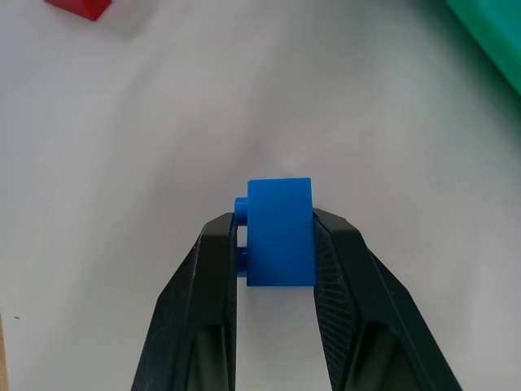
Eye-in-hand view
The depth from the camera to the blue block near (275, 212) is 9.1 centimetres.
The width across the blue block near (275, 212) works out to 1.8 centimetres.
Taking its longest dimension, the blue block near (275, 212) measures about 3.1 centimetres.
